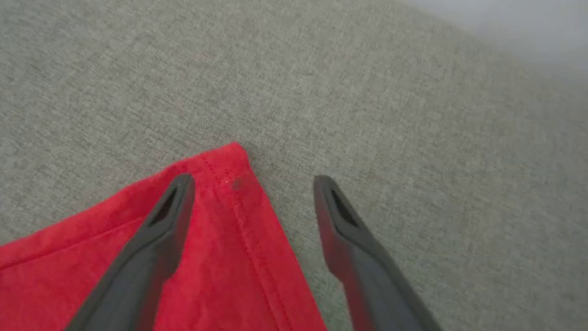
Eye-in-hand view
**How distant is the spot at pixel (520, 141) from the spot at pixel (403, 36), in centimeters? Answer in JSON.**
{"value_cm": 8.8}

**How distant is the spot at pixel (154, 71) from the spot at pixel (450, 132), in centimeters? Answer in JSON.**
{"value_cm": 15.8}

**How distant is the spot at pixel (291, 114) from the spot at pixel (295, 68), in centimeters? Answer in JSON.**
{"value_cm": 2.8}

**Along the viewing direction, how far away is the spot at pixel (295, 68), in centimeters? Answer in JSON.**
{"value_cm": 16.5}

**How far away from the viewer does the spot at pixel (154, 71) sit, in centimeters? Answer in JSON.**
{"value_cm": 14.5}

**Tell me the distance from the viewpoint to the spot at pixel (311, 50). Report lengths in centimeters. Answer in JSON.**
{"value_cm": 17.2}

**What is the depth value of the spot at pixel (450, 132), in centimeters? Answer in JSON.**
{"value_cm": 17.7}

